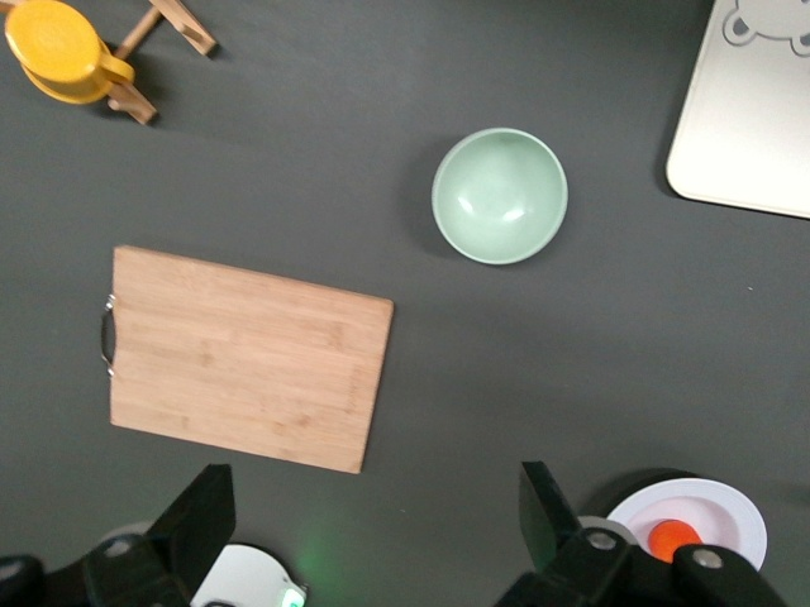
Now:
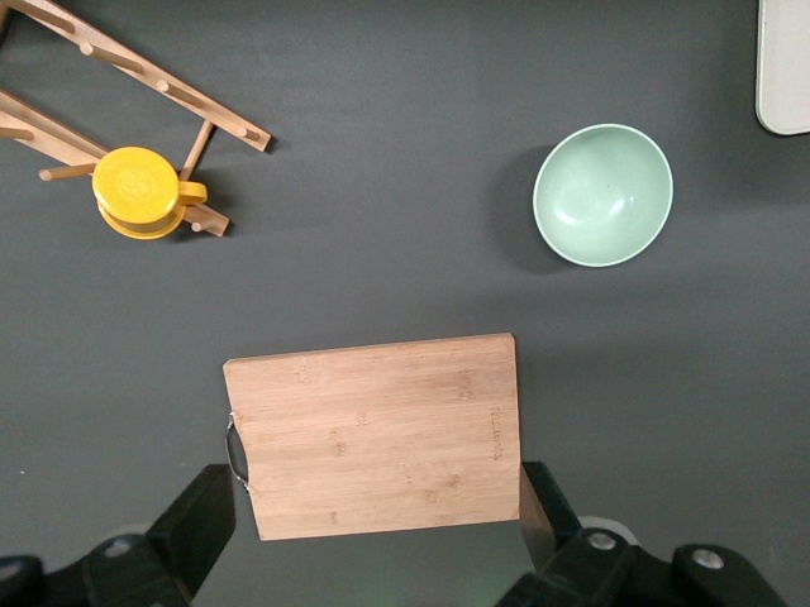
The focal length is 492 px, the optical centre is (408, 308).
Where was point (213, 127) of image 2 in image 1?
[160, 15]
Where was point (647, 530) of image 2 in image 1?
[468, 517]
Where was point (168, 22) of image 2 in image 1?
out of view
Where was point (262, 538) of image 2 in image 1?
[112, 421]
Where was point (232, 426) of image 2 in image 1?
[110, 309]
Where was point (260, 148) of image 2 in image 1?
[200, 50]
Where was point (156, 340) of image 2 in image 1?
[57, 205]
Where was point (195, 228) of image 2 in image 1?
[112, 105]
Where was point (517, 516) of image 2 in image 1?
[355, 472]
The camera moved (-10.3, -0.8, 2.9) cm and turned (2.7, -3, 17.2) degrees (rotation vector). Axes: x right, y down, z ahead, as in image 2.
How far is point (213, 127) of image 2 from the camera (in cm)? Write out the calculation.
Same point in image 1: (160, 15)
Lens distortion: small
Corrected for the turn = (160, 15) rotated by (-2.7, 3, -17.2) degrees = (129, 130)
Shift in x = 129 - 213 = -84 px
Pixels from centre = 129 - 408 = -279 px
Depth = (focal length * move right - pixels from centre * move ahead) / shift = (492 * (-10.3) - (-279) * 2.9) / (-84) = (-5067.6 - (-809.1)) / (-84) = -4258.5 / (-84) = 50.7 cm
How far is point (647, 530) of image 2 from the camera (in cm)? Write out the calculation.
Same point in image 1: (468, 517)
Lens distortion: small
Corrected for the turn = (468, 517) rotated by (-2.7, 3, -17.2) degrees = (560, 515)
Shift in x = 560 - 647 = -87 px
Pixels from centre = 560 - 408 = 152 px
Depth = (focal length * move right - pixels from centre * move ahead) / shift = (492 * (-10.3) - 152 * 2.9) / (-87) = (-5067.6 - 440.8) / (-87) = -5508.4 / (-87) = 63.3 cm
